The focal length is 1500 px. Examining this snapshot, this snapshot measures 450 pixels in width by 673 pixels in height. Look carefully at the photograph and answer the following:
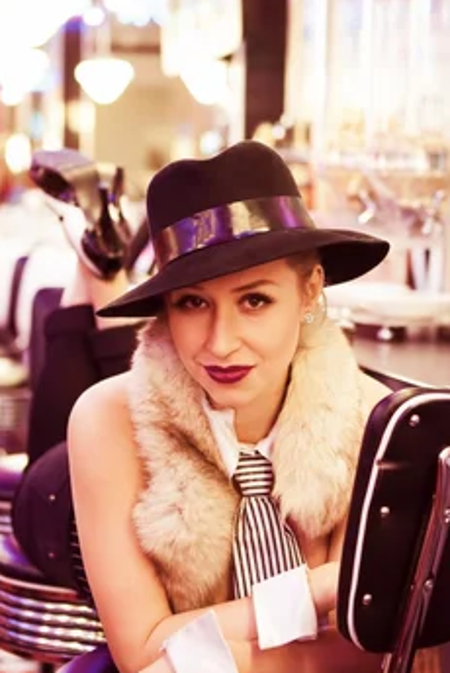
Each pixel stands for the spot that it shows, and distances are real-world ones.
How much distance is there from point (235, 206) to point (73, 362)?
0.87m

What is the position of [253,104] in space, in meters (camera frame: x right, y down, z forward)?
(0.14, -1.14, 7.36)

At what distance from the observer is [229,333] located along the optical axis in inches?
73.4

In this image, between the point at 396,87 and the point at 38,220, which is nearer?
the point at 396,87

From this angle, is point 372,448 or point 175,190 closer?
point 372,448

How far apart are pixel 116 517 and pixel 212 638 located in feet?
0.72

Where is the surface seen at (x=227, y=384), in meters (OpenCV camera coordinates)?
(0.00, 0.06, 1.89)

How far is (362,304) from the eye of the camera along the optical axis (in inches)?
126

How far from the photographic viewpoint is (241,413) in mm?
1951

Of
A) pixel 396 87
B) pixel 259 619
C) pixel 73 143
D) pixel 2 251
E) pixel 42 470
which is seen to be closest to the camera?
pixel 259 619

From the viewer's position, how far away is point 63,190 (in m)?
2.82

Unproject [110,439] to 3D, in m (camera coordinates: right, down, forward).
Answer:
(-0.15, 0.13, 1.91)

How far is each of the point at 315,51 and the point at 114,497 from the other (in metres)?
2.06

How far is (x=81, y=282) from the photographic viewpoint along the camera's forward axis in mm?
2785

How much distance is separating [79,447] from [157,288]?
0.84 feet

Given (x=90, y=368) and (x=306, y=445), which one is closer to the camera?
(x=306, y=445)

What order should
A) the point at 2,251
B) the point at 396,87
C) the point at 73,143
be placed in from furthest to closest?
the point at 73,143 > the point at 2,251 > the point at 396,87

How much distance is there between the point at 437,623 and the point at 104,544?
450 mm

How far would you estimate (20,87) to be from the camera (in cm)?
1100

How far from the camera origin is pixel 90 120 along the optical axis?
1507 cm

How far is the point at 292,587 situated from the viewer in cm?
181

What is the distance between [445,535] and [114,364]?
1.21 meters

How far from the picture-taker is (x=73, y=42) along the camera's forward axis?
1527cm
